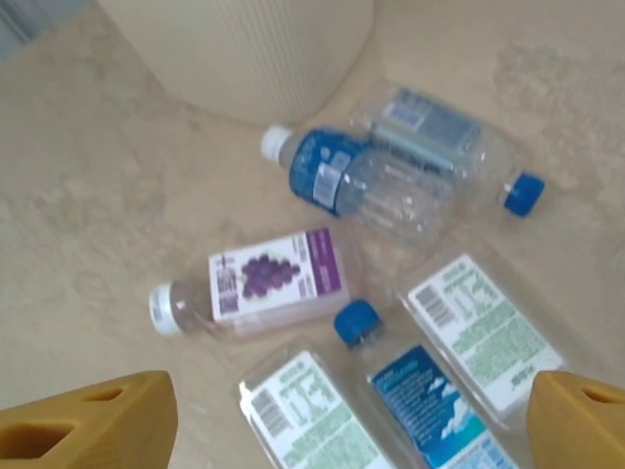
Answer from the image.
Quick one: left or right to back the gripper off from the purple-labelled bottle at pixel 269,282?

right

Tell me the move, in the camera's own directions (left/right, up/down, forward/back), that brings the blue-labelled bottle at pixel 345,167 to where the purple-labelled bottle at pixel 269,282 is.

left 5.4 centimetres, down 8.3 centimetres and back 1.3 centimetres

